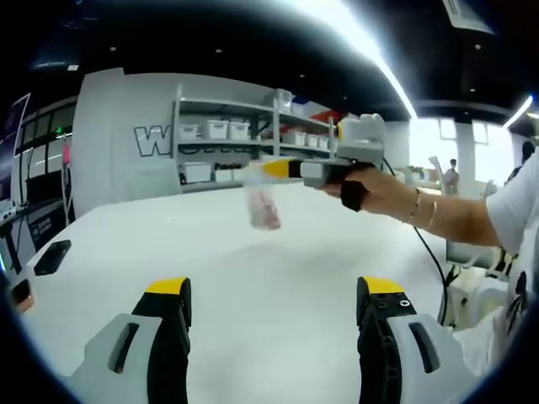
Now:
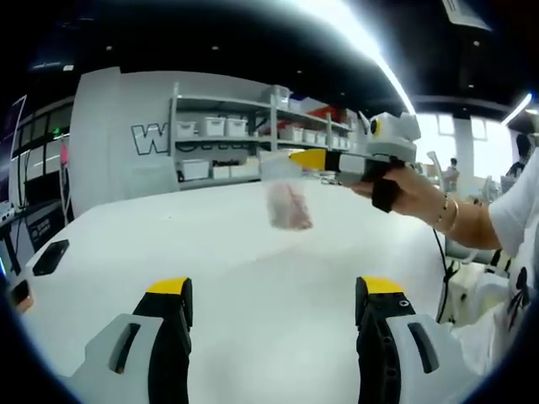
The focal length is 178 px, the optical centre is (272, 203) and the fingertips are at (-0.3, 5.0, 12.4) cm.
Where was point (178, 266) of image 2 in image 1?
[178, 267]
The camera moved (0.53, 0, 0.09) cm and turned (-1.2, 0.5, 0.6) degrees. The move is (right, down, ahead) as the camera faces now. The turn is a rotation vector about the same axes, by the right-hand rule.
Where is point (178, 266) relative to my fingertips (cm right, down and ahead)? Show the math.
Same point in image 1: (178, 267)
Lens distortion: too large to triangulate
Depth ≈ 24.7 cm
Right of the camera ≈ -15.3 cm
Down from the camera ≈ 10.2 cm
From the fingertips = (right, down, depth) - fingertips = (-15.3, 10.2, 24.7) - (-0.3, 5.0, 12.4) = (-15.0, 5.2, 12.3) cm
If I closed now, would that point be between the fingertips? no
